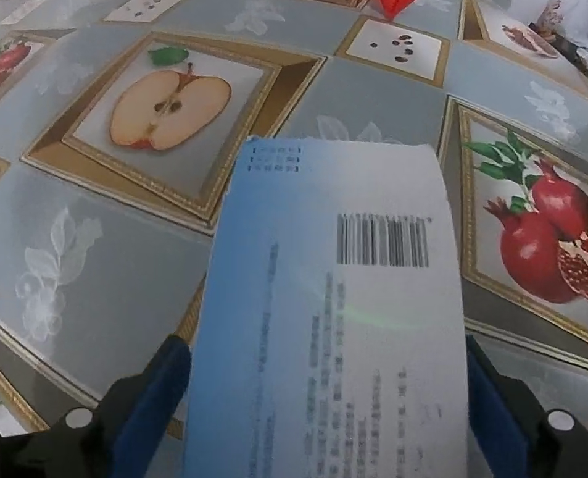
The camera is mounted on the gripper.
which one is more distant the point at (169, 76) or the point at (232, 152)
For the point at (169, 76) versus the point at (232, 152), the deeper object is the point at (169, 76).
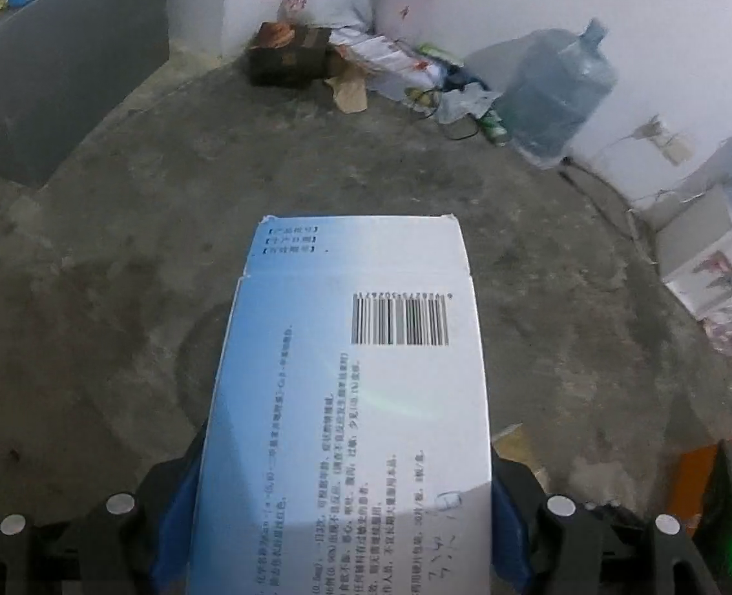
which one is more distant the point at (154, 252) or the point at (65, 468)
For the point at (154, 252) versus the point at (65, 468), the deeper object is the point at (154, 252).
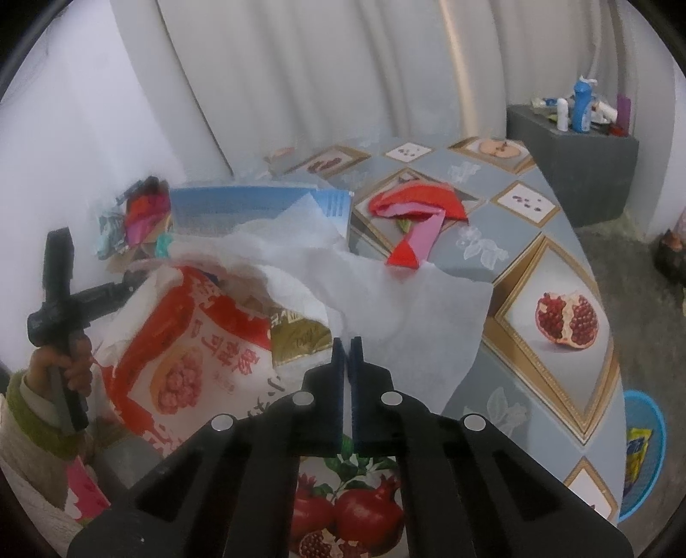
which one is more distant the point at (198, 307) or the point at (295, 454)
For the point at (198, 307) versus the point at (295, 454), the deeper object is the point at (198, 307).
